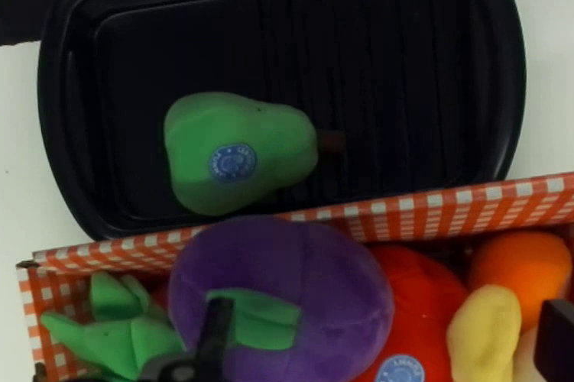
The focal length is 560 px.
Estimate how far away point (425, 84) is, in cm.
31.0
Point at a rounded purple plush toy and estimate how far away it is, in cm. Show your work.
Position in the image: (301, 277)
Edge pixels: (169, 292), (390, 328)
Apparent size = sqrt((390 - 169)^2 + (328 - 292)^2) = 224 px
Actual size: about 7.9 cm
Distance = focal length * actual size / apparent size = 560 * 7.9 / 224 = 19.8 cm
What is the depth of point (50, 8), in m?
0.30
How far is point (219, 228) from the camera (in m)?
0.20
